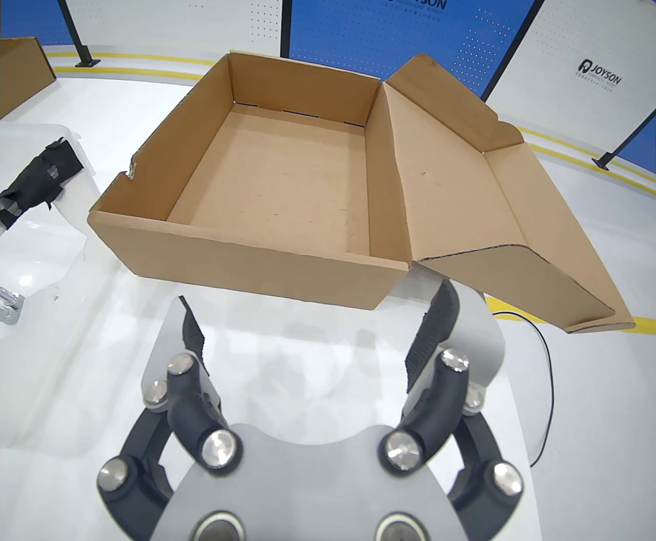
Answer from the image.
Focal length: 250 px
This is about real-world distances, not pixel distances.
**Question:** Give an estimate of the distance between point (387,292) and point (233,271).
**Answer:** 0.118 m

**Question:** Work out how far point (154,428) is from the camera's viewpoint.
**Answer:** 0.076 m

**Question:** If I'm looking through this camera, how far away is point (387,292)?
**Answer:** 0.191 m

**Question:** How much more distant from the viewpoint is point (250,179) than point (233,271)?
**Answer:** 0.088 m

